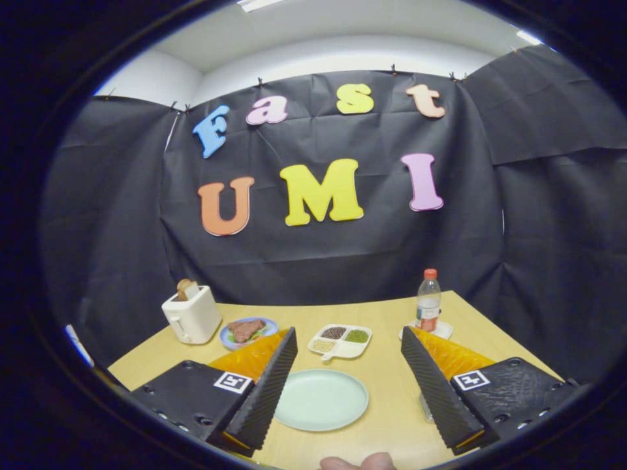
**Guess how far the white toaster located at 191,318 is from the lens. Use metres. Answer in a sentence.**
The white toaster located at 191,318 sits about 0.515 meters away.

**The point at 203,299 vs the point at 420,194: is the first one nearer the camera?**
Yes

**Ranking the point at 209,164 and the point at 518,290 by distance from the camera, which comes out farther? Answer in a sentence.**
It would be the point at 209,164.

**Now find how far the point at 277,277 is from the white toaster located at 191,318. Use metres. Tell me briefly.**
Close to 0.518 meters.

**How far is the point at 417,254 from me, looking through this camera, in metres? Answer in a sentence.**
The point at 417,254 sits about 0.893 meters away.

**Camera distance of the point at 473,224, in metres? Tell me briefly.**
0.814 meters.

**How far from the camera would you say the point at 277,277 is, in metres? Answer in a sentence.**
That's 0.983 meters.

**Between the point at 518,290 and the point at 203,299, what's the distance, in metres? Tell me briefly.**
Straight line: 1.378 meters.

